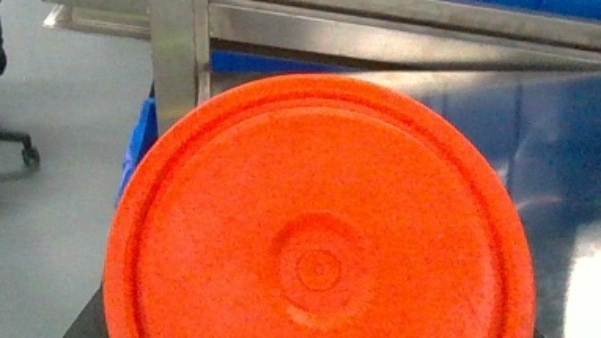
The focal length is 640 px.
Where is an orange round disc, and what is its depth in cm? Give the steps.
Pixel: (320, 282)
Endpoints: (104, 291), (534, 291)
Apparent span = 534 - 104 = 430 px
Real span ≈ 4.6 cm
Depth = focal length × real span / apparent span = 640 × 4.6 / 430 = 6.8 cm
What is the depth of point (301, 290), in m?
0.069
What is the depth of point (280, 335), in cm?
6.8
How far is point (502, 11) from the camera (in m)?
0.748
